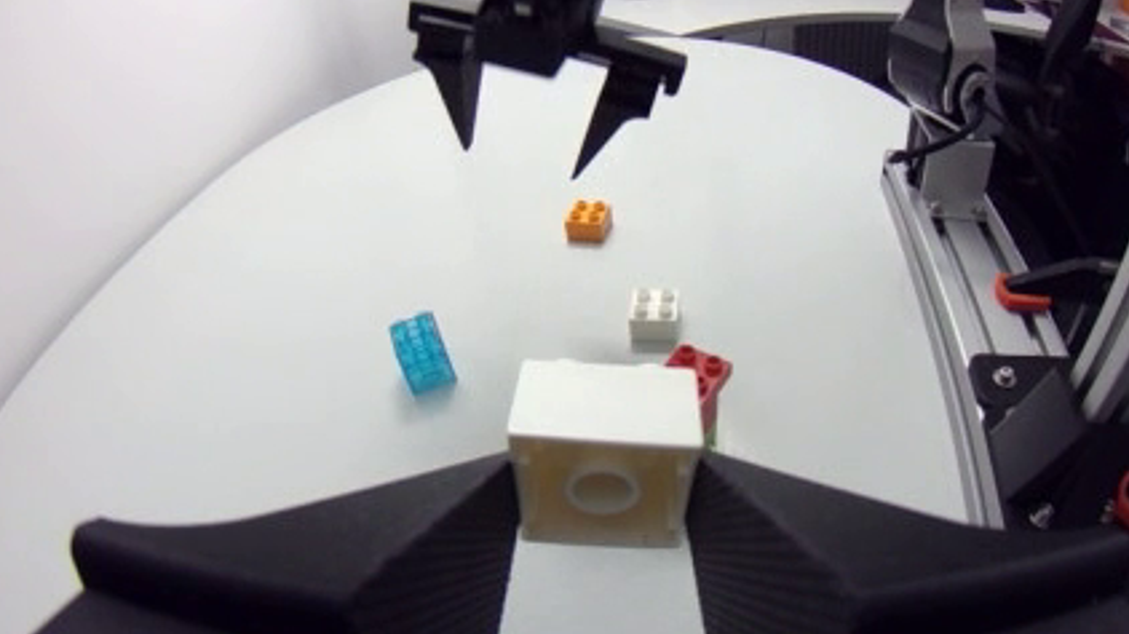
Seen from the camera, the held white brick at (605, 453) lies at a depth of 3.7 inches.
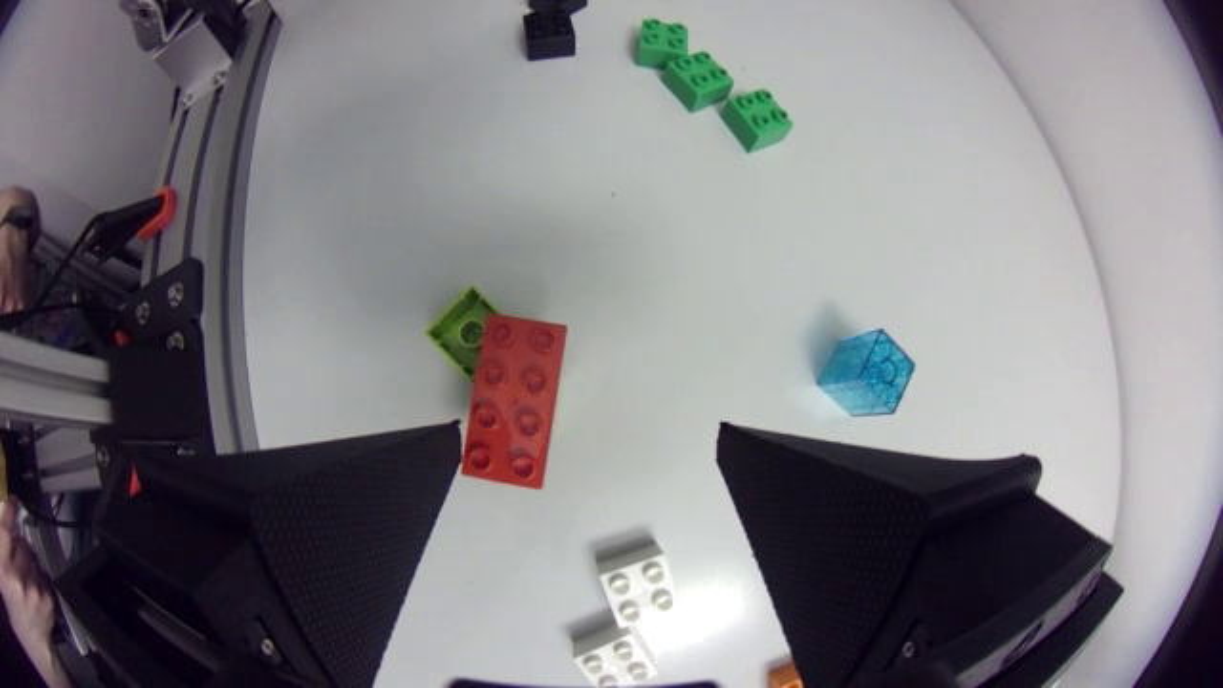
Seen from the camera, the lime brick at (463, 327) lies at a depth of 7.5 inches.
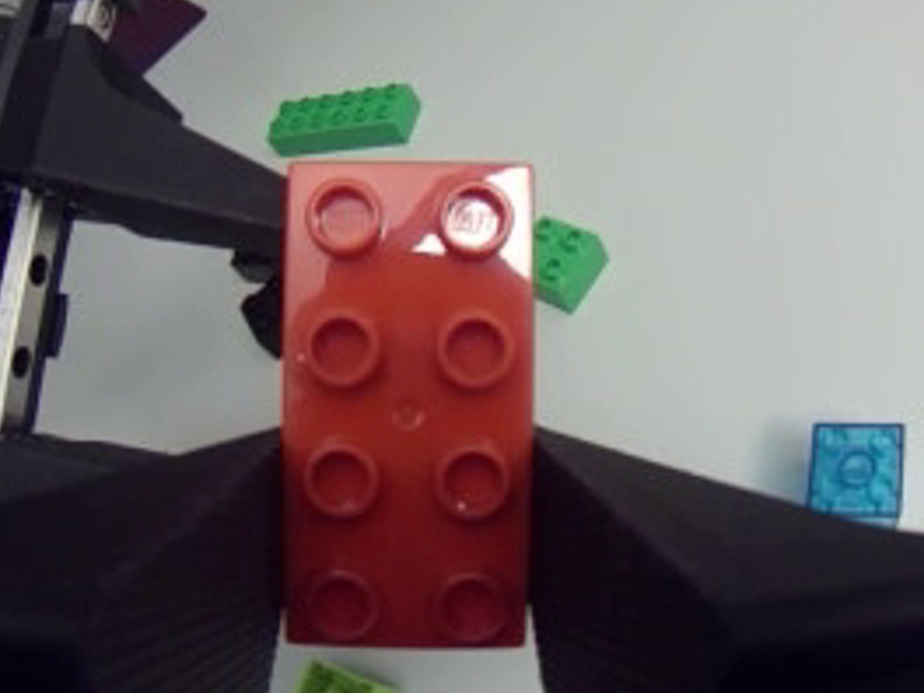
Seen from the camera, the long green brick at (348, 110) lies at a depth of 18.4 inches.
